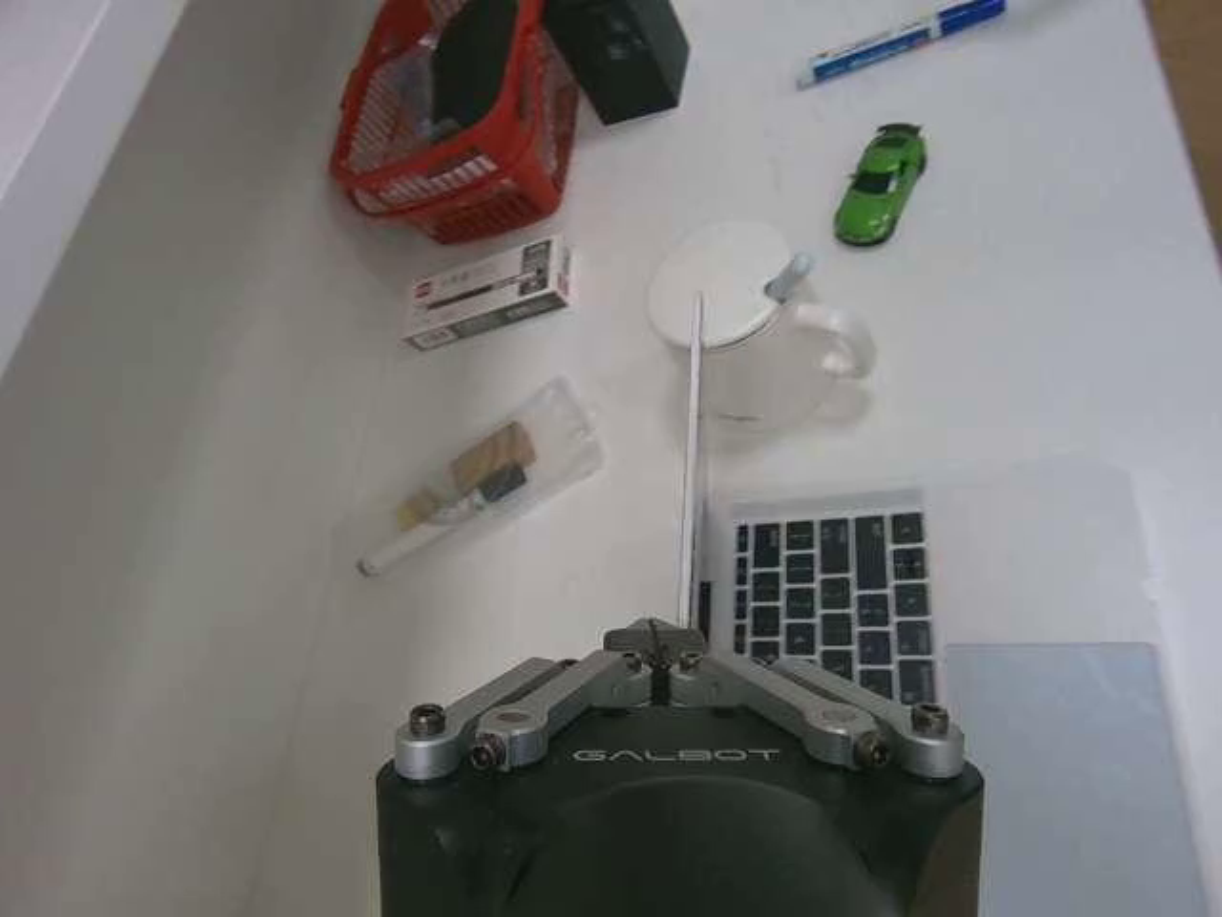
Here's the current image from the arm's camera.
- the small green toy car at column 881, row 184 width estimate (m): 0.037
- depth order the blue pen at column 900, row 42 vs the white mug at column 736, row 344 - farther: blue pen
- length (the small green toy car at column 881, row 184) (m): 0.086
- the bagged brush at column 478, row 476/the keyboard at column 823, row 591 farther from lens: bagged brush
